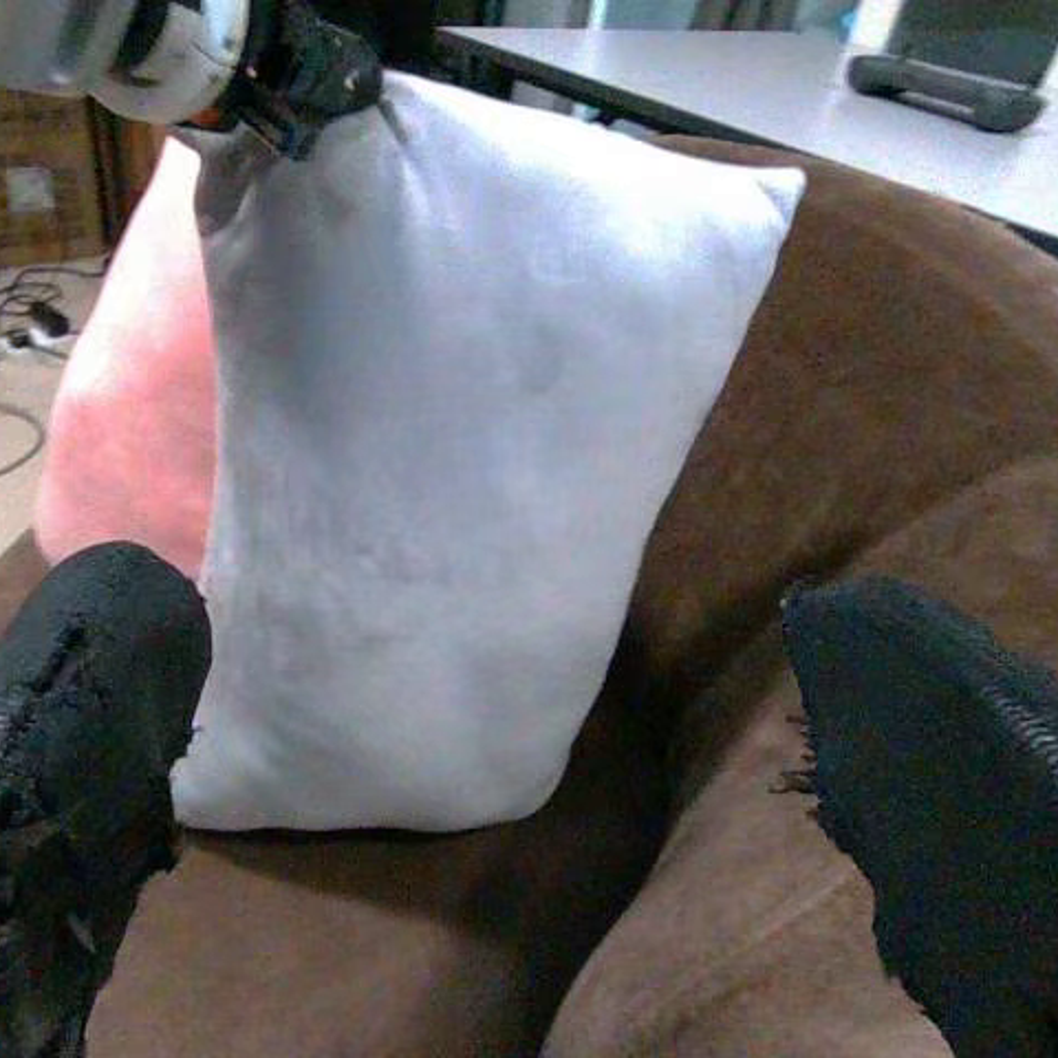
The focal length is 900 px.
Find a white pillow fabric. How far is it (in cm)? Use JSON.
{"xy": [481, 309], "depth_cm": 40.2}
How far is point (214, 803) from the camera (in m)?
0.51
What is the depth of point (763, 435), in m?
0.57
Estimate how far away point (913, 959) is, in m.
0.08
